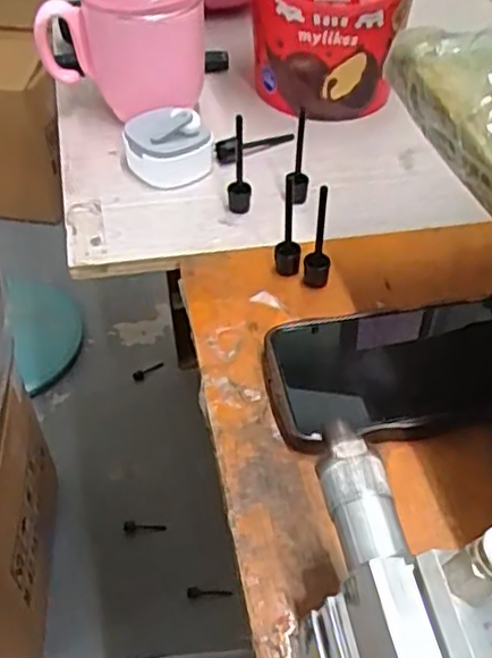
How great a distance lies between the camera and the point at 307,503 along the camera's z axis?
0.326 meters

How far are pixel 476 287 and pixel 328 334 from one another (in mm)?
96

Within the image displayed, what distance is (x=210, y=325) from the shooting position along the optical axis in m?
0.405

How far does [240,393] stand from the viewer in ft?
1.216

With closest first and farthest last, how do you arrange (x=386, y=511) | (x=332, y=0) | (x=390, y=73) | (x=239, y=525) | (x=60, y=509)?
1. (x=386, y=511)
2. (x=239, y=525)
3. (x=390, y=73)
4. (x=332, y=0)
5. (x=60, y=509)

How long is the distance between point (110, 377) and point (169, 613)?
0.467 meters

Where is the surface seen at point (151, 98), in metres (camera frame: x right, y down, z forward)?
(-0.069, -0.169, 0.564)

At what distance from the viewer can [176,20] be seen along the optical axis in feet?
1.626

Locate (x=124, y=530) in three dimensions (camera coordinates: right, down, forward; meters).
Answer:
(-0.184, 0.308, 1.103)

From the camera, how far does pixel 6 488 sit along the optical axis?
83.4cm

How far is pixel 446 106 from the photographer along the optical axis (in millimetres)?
309

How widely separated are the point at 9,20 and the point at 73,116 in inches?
42.82

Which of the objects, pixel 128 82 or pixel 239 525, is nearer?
pixel 239 525

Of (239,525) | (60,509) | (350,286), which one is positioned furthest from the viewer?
(60,509)

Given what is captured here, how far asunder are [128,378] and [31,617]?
0.499m

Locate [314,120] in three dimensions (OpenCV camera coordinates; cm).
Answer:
(5.2, -15.4, 55.8)

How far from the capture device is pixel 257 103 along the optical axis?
1.885 feet

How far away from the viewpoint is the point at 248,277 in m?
0.432

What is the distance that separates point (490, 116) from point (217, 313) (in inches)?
7.12

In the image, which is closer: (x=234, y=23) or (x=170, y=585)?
(x=234, y=23)

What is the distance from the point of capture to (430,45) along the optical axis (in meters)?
0.338

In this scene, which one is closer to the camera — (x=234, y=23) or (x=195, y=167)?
(x=195, y=167)

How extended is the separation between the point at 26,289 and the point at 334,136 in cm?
88.3
